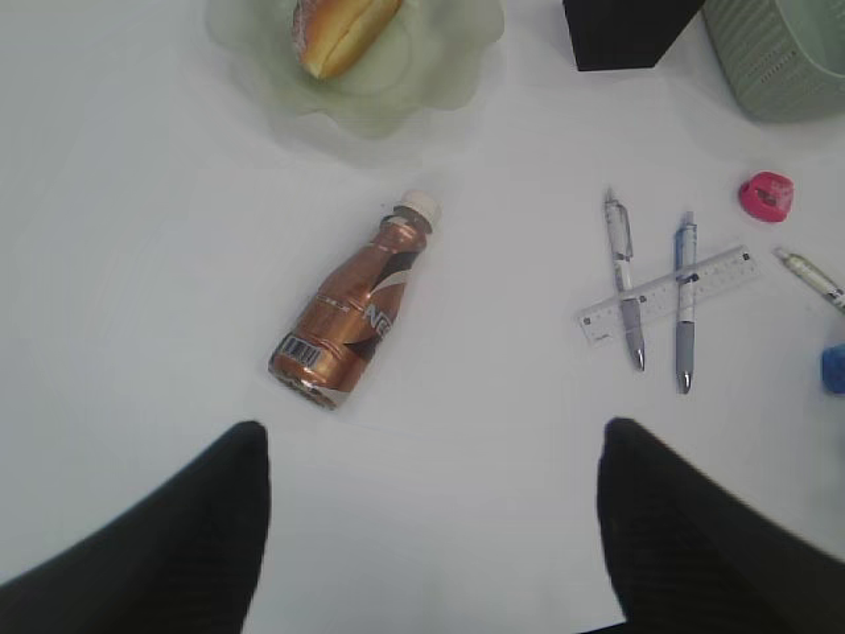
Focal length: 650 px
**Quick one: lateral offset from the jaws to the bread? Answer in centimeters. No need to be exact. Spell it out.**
Left: seven centimetres.

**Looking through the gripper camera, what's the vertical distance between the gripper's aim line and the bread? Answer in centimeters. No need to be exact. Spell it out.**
Up: eight centimetres.

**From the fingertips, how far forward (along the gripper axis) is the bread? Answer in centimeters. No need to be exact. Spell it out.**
Forty-one centimetres.

